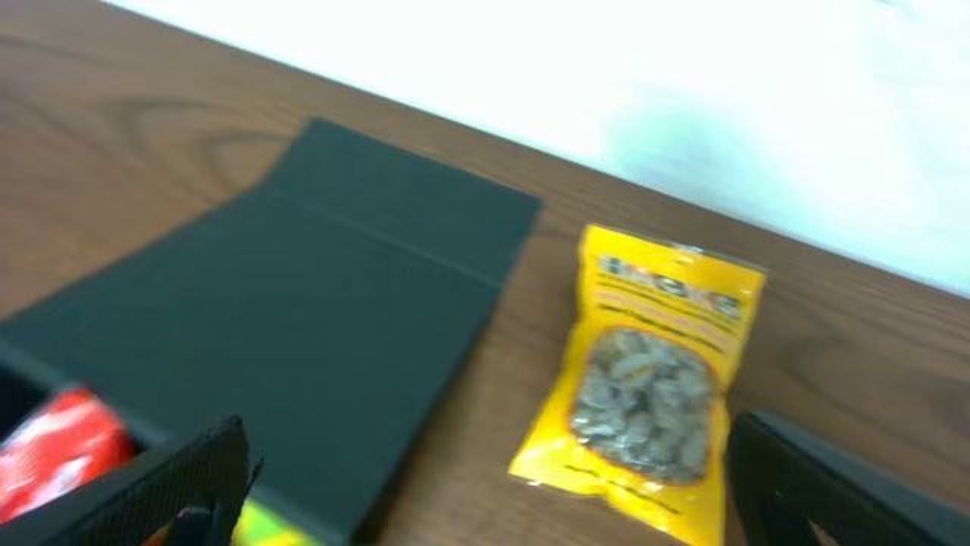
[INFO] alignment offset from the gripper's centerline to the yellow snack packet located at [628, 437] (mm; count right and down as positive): [78, 119]
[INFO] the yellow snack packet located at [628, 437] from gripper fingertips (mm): 193
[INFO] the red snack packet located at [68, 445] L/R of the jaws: left
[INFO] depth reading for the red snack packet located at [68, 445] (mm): 207
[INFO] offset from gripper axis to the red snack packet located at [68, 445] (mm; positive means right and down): [-176, 83]
